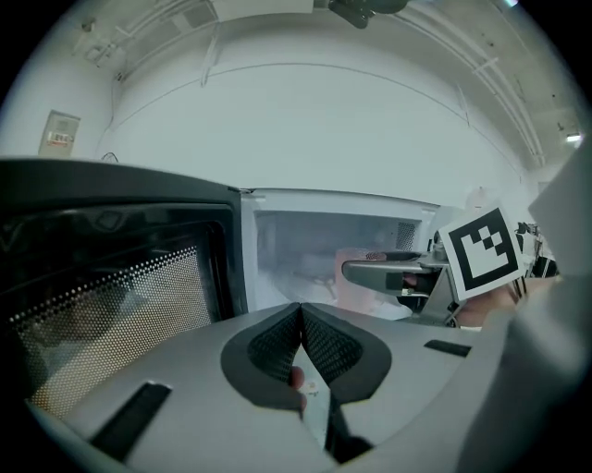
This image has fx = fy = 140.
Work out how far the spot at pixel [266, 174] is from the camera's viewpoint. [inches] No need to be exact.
~7 in
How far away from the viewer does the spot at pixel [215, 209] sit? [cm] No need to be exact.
~12 cm
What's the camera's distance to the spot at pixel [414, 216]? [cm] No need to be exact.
~19 cm
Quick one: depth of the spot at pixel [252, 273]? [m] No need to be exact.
~0.20 m
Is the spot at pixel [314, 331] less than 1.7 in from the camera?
no
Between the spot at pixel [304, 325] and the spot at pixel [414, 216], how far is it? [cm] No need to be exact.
~23 cm
